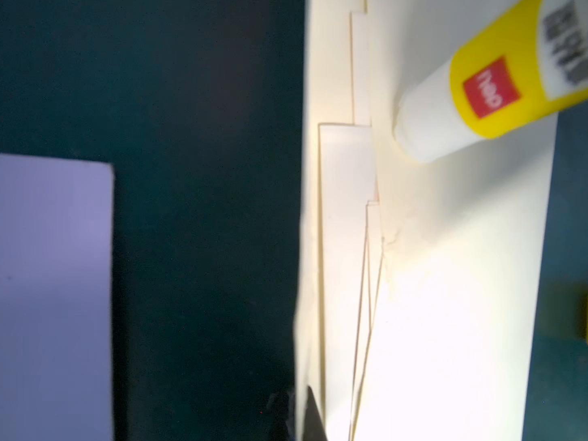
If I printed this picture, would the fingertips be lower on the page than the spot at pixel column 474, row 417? No.
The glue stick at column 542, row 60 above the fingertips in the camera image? Yes.
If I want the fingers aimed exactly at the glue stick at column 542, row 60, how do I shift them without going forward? Right 52 millimeters / up 92 millimeters.
